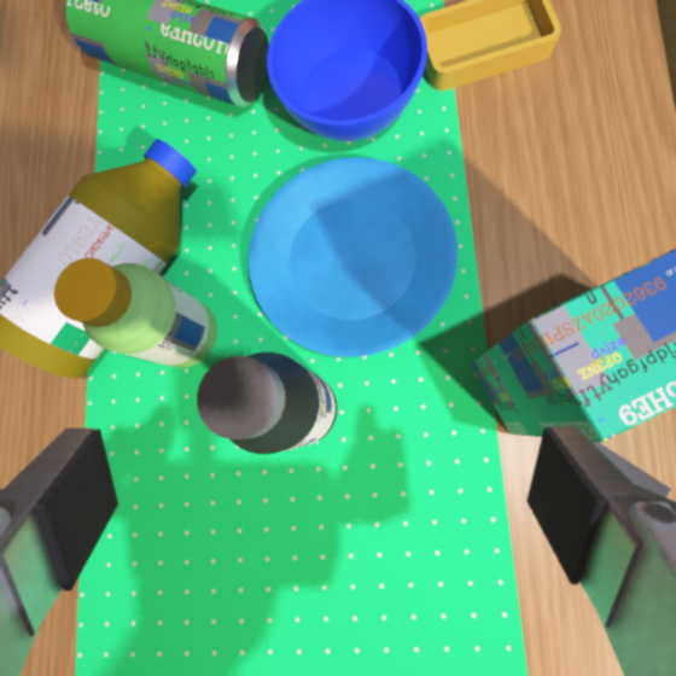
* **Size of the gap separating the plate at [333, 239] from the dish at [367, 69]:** 0.5 inches
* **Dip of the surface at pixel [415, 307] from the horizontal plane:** 21°
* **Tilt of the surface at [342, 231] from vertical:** 90°
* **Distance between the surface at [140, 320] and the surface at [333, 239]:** 5.4 inches
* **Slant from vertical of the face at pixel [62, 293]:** 90°
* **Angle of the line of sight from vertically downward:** 12°
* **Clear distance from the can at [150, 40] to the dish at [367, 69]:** 0.4 inches
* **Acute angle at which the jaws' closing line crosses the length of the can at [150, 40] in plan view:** 24°
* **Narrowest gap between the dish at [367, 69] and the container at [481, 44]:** 0.4 inches
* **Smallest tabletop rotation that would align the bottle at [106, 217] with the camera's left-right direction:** 56°
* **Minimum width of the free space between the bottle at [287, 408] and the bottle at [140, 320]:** 1.9 inches
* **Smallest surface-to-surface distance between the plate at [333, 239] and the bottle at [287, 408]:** 0.5 inches
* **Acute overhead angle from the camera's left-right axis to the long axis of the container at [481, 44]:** 15°
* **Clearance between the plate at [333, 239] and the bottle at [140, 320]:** 1.3 inches
